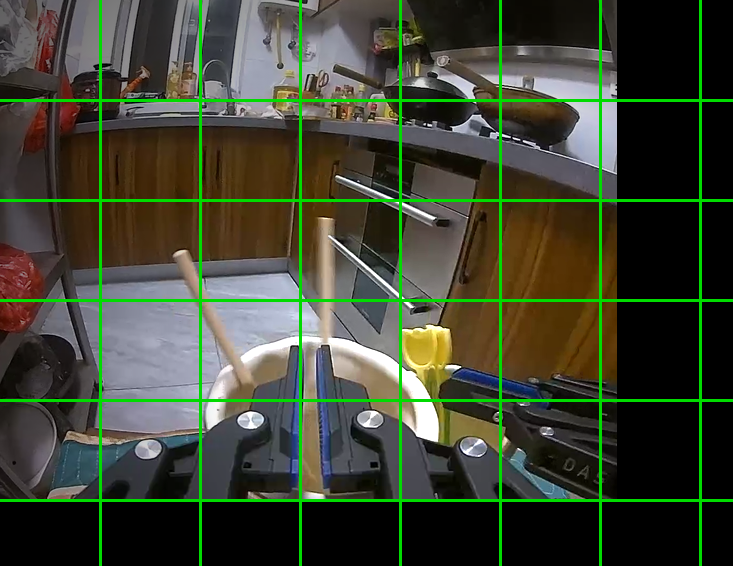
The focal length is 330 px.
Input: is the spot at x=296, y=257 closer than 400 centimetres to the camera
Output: yes
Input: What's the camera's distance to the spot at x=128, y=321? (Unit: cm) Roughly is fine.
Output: ~118 centimetres
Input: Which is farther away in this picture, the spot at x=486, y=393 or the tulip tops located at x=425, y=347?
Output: the tulip tops located at x=425, y=347
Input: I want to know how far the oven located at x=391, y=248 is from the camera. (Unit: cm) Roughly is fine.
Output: ~86 centimetres
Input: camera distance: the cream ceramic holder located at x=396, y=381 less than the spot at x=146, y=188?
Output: yes
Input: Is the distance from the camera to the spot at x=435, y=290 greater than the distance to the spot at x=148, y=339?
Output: no
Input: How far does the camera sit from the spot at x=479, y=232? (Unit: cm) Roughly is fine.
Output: ~57 centimetres
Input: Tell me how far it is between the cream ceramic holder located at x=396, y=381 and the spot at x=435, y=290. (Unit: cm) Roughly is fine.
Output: ~63 centimetres
